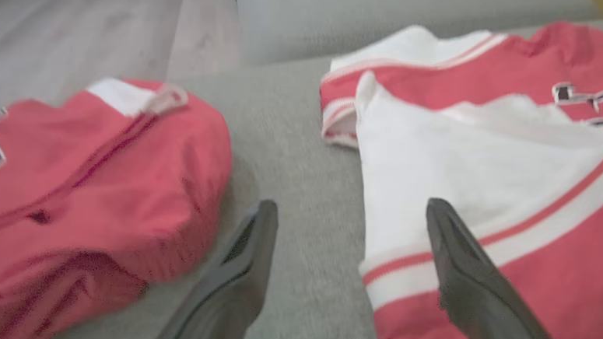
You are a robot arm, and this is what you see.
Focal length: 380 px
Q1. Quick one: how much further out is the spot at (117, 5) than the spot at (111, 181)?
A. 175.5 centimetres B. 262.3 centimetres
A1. A.

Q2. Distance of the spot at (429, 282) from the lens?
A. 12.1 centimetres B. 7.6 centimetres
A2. A.

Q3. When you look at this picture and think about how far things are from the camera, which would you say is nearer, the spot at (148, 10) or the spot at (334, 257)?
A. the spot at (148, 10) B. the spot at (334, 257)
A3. B.

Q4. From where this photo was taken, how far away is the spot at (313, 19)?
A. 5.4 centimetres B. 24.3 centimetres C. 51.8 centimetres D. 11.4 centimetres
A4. C.

